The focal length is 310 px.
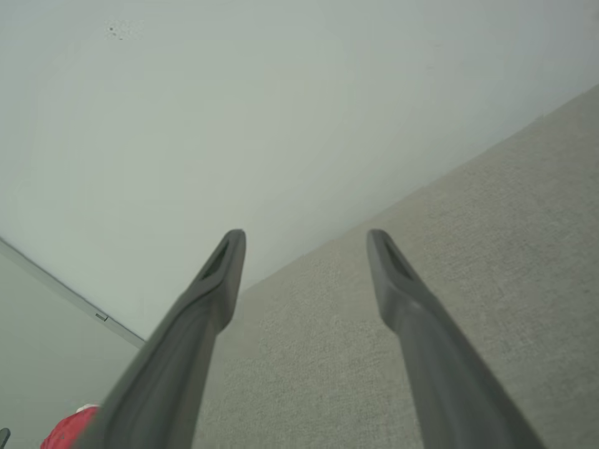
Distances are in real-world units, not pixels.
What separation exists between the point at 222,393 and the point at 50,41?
72.4 cm

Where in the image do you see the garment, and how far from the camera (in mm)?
(68, 428), 494 mm

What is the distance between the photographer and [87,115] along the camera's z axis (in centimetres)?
64.3

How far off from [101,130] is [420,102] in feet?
2.17

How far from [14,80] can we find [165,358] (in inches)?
34.60

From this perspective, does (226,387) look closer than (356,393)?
No

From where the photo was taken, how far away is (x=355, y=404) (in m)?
0.24

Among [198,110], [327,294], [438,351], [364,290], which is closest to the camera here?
[438,351]

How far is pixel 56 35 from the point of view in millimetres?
567

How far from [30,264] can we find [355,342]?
1074 mm

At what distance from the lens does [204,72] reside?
56.3 centimetres

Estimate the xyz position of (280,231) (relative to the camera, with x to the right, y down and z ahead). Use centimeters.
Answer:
(-4.5, 1.6, 71.6)

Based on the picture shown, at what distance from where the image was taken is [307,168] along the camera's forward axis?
24.67 inches

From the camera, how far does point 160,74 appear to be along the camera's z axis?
577 millimetres

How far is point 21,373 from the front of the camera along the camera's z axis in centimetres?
75.8

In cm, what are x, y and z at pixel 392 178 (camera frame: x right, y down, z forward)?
(18.6, -9.3, 60.9)

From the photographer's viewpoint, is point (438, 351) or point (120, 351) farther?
point (120, 351)

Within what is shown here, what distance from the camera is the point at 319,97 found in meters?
0.55
